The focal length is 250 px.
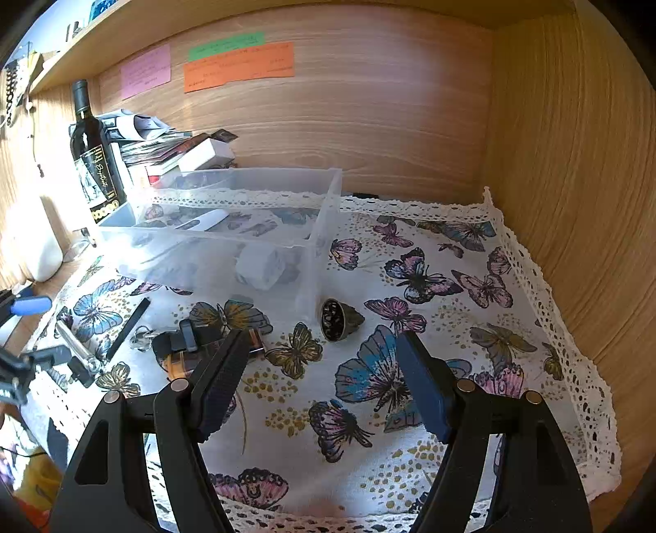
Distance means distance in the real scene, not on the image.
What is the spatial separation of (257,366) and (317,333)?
54 mm

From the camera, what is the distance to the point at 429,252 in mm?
270

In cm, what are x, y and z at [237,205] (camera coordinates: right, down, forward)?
(-12.9, -10.3, 36.4)

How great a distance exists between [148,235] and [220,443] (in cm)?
17.4

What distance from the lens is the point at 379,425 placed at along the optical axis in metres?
0.13

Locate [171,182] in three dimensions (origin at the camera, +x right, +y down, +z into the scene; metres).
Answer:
(-0.231, -0.138, 0.322)

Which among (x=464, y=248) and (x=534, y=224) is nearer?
(x=534, y=224)

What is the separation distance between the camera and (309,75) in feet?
0.98

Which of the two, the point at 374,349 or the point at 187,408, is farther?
the point at 374,349

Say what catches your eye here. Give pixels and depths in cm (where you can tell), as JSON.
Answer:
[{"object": "white jar", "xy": [260, 267], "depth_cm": 18.2}, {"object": "dark bronze cup", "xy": [338, 320], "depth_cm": 18.6}, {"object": "cloth", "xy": [431, 263], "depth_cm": 25.8}, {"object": "clear box", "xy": [230, 234]}]

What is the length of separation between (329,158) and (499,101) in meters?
0.29

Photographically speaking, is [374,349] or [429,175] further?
[429,175]

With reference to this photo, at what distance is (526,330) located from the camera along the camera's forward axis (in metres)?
0.18

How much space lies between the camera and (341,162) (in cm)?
38.9

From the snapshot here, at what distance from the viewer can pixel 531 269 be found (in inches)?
8.17

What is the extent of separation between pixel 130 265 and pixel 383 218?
321 mm

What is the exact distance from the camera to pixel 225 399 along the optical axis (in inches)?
2.86

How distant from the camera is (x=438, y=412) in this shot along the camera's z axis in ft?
0.21
